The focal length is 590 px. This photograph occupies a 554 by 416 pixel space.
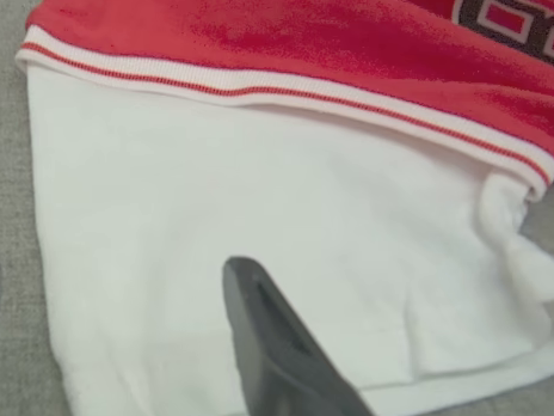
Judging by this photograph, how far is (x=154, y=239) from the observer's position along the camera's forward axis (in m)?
0.14

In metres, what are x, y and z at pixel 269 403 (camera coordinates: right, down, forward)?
(-0.001, 0.027, 0.082)

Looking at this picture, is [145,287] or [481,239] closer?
[145,287]

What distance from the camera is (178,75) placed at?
19.1cm

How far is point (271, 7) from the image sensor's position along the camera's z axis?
203 millimetres

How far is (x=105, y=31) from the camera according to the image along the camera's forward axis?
0.20 meters

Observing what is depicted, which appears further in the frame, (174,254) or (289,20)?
(289,20)

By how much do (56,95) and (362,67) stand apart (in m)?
0.10

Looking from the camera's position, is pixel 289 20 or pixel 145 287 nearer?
pixel 145 287

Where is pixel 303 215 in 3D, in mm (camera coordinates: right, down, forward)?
(7, 2, 162)

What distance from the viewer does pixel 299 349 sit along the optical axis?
0.09 m

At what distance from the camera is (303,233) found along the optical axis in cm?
15.7

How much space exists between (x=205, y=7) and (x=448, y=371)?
0.454ft

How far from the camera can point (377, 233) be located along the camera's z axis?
162 mm

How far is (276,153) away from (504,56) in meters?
0.08

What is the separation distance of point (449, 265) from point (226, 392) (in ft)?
0.22

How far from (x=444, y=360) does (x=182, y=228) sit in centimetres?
6.7

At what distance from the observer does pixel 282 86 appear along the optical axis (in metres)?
0.20

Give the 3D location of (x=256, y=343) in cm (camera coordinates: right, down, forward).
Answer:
(-0.3, 2.0, 8.6)

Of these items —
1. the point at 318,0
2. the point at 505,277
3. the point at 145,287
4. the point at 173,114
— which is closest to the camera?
the point at 145,287

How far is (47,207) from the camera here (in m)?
0.14

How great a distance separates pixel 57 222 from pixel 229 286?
61 mm

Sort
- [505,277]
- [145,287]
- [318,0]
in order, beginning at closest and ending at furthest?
[145,287], [505,277], [318,0]
